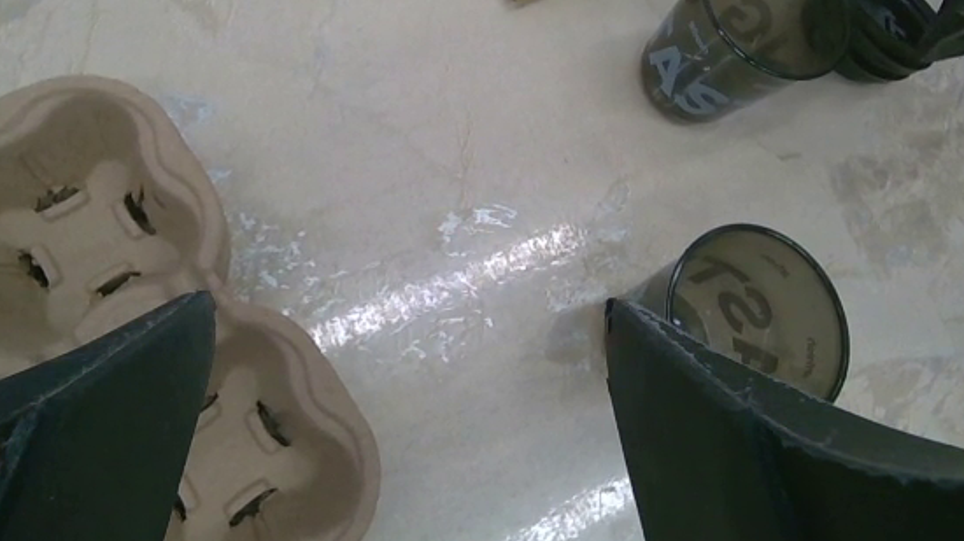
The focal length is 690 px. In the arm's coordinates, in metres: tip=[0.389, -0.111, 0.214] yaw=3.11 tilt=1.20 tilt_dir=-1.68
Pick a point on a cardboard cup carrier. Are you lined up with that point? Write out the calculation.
Cardboard cup carrier: at (48, 210)
Going straight down, the gripper lands at: (340, 385)
Error right in the picture ≈ -0.130 m
Error up in the picture ≈ 0.066 m
Picture right, in the arm's axes = (cos(yaw), sin(yaw)) = (cos(3.11), sin(3.11)) = (-1.000, 0.032)
Picture up, in the arm's axes = (-sin(yaw), cos(yaw)) = (-0.032, -1.000)
Move = error right × picture right + error up × picture up = -0.130 × (-1.000, 0.032) + 0.066 × (-0.032, -1.000) = (0.128, -0.070) m
Goal = tip + move = (0.389, -0.111) + (0.128, -0.070) = (0.517, -0.181) m
Length of the move = √(0.128² + (-0.070)²) = 0.146 m
Lined up (within 0.02 m)? 0.146 ≥ 0.02, so no
